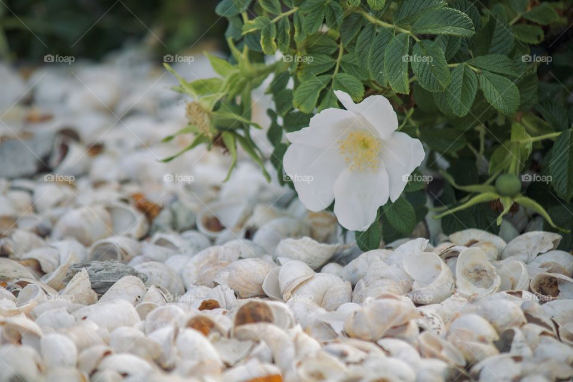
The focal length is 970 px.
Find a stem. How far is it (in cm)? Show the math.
Location: (386, 24)
Edge pixels: (357, 11), (419, 39)
Span in the image = √((419 - 357)² + (39 - 11)²) = 68 px
Physical span ≈ 3.7 cm
Depth = focal length · physical span / span in the image = 970 · 3.7 / 68 = 52.8 cm
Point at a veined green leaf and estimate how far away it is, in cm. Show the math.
Location: (444, 23)
Edge pixels: (413, 22), (473, 24)
Span in the image = √((473 - 413)² + (24 - 22)²) = 60 px
Physical span ≈ 3.1 cm
Depth = focal length · physical span / span in the image = 970 · 3.1 / 60 = 50.1 cm
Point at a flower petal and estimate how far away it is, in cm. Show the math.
Location: (325, 128)
Edge pixels: (290, 141), (356, 116)
Span in the image = √((356 - 290)² + (141 - 116)²) = 71 px
Physical span ≈ 3.9 cm
Depth = focal length · physical span / span in the image = 970 · 3.9 / 71 = 53.3 cm
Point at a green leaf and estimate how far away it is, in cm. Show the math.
Location: (471, 203)
Edge pixels: (434, 218), (496, 193)
Span in the image = √((496 - 434)² + (218 - 193)²) = 67 px
Physical span ≈ 3.9 cm
Depth = focal length · physical span / span in the image = 970 · 3.9 / 67 = 56.5 cm
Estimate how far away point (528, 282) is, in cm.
52.0
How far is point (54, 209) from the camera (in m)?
0.68
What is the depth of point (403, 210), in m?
0.56
